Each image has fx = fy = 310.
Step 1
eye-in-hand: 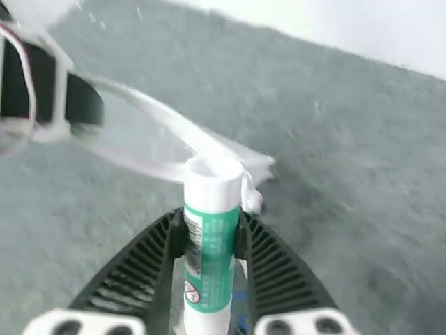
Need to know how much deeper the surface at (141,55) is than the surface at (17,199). about 12.9 cm
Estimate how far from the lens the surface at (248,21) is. about 52.4 cm
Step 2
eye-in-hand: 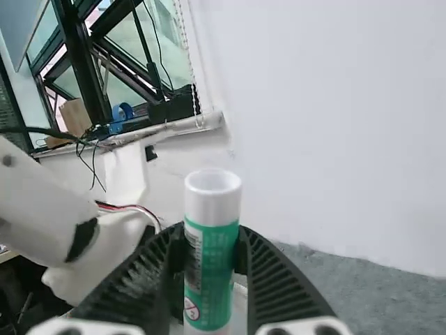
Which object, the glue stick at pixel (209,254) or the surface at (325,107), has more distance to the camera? the surface at (325,107)
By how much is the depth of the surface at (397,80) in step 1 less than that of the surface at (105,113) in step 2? 111.1 cm
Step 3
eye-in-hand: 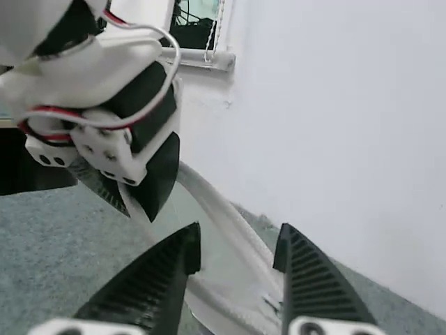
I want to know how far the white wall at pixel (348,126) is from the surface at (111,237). about 35.7 cm
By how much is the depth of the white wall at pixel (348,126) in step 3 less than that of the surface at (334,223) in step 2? 7.6 cm
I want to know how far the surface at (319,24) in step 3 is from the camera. about 46.0 cm
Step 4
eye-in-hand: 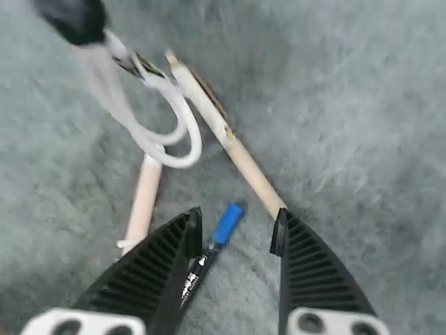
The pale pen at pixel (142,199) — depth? about 20.1 cm
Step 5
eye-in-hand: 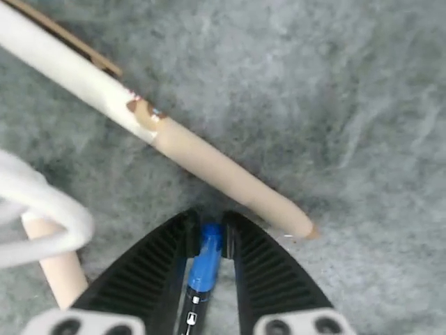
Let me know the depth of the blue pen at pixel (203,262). about 11.4 cm
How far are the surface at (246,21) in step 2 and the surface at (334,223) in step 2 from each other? about 36.5 cm
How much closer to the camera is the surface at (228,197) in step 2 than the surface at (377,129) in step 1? 28.0 cm
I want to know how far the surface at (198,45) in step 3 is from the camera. about 66.3 cm
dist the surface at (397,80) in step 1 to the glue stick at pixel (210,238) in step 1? about 41.6 cm
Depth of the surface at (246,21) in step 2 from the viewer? about 53.0 cm
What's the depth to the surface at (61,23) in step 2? about 143.7 cm
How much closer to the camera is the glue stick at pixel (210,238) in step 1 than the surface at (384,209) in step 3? 29.8 cm
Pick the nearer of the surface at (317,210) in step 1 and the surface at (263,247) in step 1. the surface at (263,247) in step 1
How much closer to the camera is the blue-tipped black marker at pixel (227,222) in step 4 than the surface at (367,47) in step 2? 20.9 cm
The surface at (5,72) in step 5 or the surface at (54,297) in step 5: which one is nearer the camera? the surface at (5,72) in step 5
